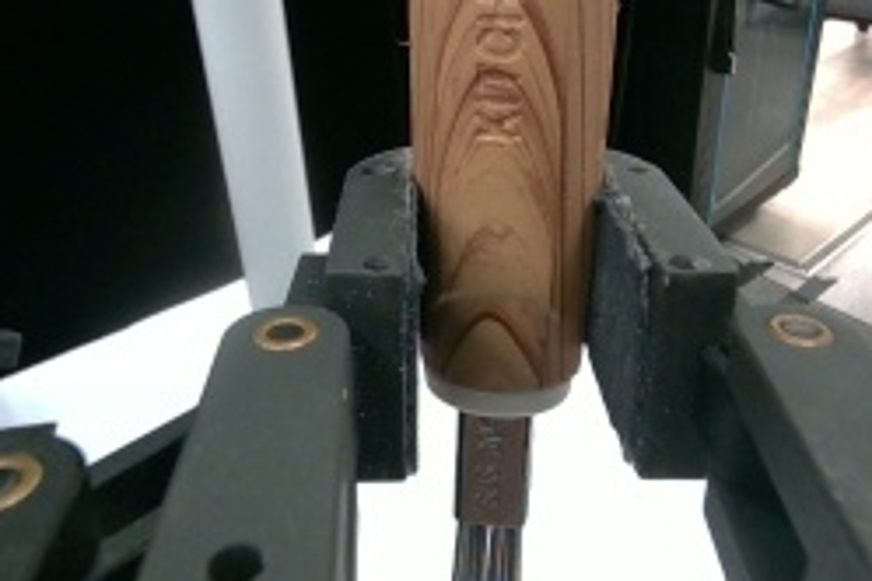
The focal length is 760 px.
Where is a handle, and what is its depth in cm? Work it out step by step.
Position in the image: (520, 71)
Opposite edges: (411, 94), (607, 94)
Size in the image = 607 - 411 = 196 px
True size ≈ 2.3 cm
Distance = focal length * true size / size in the image = 760 * 2.3 / 196 = 8.9 cm
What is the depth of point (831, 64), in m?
3.328
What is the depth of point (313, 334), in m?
0.071
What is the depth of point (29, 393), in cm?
53.4
